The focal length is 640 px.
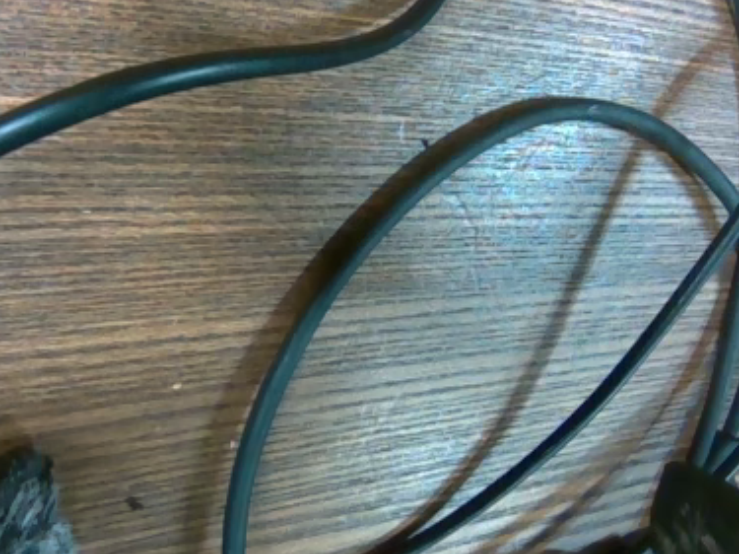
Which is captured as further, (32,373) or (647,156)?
(647,156)

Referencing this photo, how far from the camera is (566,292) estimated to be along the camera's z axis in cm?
13.3

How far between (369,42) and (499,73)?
0.026m

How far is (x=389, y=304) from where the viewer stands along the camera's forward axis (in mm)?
115

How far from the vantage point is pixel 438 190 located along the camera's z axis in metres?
0.113

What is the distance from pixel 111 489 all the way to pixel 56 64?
65mm

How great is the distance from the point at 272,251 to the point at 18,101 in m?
0.041

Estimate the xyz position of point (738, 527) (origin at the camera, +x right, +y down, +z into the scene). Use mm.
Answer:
(44, 30, 77)

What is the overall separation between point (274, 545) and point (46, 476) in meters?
0.044

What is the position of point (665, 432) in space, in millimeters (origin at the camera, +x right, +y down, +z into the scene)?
(73, 39, 160)

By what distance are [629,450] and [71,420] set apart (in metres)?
0.125

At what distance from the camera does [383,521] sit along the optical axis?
12.9 centimetres

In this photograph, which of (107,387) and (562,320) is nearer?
(107,387)

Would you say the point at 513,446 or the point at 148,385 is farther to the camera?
the point at 513,446

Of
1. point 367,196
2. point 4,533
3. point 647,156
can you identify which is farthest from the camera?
point 647,156

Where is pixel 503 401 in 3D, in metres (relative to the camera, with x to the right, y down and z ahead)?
(0.028, 0.026, 0.134)

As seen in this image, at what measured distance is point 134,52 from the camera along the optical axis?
8.6cm

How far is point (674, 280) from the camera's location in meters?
0.147

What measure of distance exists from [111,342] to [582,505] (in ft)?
0.380

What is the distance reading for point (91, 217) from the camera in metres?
0.090

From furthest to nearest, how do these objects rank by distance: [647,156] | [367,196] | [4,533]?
1. [647,156]
2. [367,196]
3. [4,533]

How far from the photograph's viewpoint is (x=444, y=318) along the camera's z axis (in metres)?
0.121

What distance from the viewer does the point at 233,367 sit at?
0.105 m
